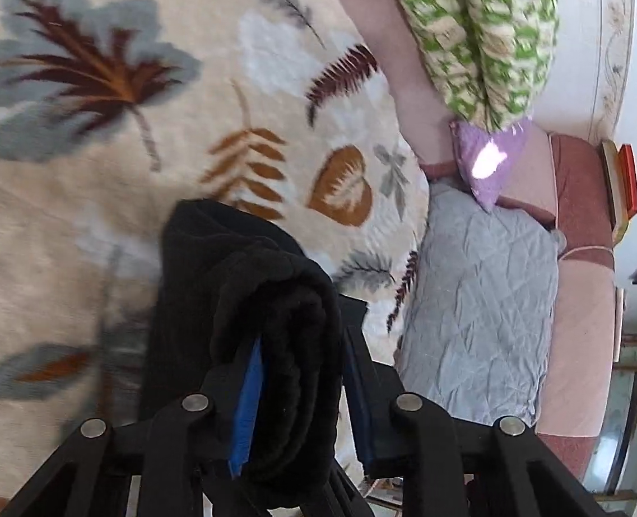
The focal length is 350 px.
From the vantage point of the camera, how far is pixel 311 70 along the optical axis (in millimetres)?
337

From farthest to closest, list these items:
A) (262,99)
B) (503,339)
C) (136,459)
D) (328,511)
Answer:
(503,339) > (262,99) > (328,511) > (136,459)

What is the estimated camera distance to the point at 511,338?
635 millimetres

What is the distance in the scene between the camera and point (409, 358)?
25.13 inches

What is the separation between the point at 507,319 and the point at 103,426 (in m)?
0.74

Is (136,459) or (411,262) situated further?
(411,262)

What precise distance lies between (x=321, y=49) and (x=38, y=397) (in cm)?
42.1

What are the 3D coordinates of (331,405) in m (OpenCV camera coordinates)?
(0.005, 0.053, 0.116)

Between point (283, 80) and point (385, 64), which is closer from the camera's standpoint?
point (283, 80)

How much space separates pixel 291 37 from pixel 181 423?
35.2 cm

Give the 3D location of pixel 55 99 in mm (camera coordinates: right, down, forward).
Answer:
(-136, -82, 126)

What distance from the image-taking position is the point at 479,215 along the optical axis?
69.3 centimetres

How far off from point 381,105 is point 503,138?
0.33m

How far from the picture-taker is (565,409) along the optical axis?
0.58m

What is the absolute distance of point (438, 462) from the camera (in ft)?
0.19

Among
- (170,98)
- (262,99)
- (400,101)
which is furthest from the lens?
(400,101)

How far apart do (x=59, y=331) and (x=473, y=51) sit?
515 millimetres

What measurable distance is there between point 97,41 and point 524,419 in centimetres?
86.5

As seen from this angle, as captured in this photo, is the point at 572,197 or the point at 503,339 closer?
the point at 503,339

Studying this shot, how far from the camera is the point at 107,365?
0.551 feet

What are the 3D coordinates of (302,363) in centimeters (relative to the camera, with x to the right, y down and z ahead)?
(-0.5, 3.5, 11.1)

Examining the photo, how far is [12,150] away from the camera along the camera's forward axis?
110mm

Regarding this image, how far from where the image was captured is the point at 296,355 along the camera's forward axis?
0.11 m
